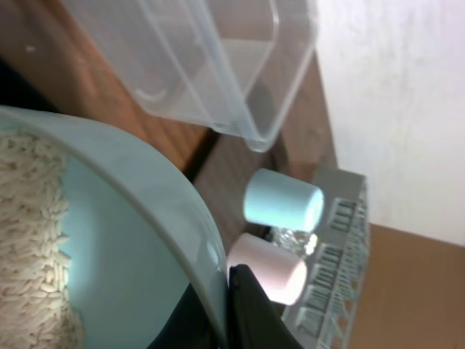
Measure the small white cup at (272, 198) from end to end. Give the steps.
True span ≈ 10.0 cm
Opposite edges: (245, 193), (322, 208)
Apparent span = √((322 − 245)² + (208 − 193)²) = 78 px
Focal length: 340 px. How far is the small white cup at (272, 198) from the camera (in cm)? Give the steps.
Distance = focal length × true span ÷ apparent span = 340 × 10.0 ÷ 78 = 43.6 cm
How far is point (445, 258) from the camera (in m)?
1.05
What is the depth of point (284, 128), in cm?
52.5
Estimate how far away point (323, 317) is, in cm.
57.3
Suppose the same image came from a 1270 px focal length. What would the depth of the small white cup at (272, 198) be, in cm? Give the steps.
Distance = focal length × true span ÷ apparent span = 1270 × 10.0 ÷ 78 = 162.8 cm
